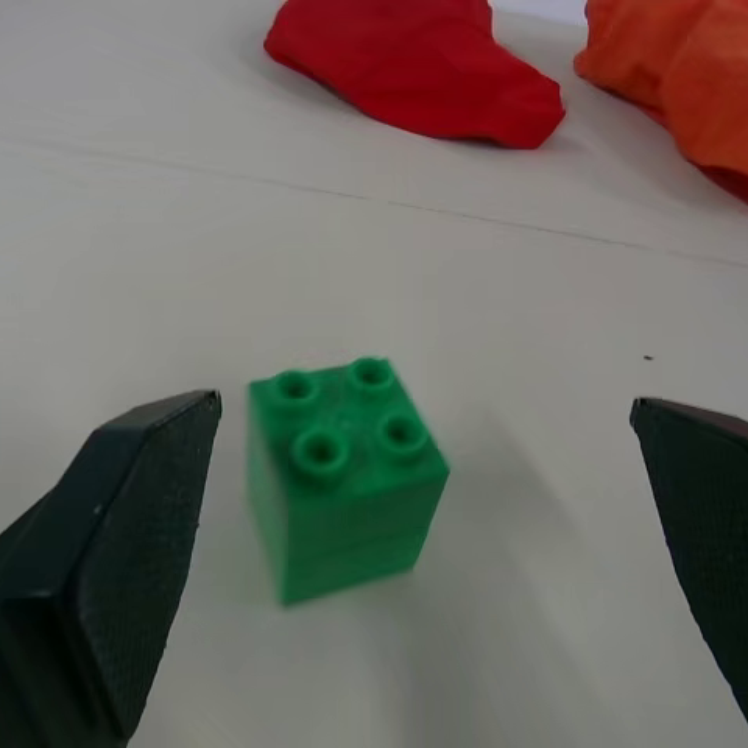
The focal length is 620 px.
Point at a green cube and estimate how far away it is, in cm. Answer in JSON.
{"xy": [348, 471], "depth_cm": 10.7}
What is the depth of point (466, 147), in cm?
29.8
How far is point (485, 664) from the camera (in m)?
0.116
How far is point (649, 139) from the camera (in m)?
0.332
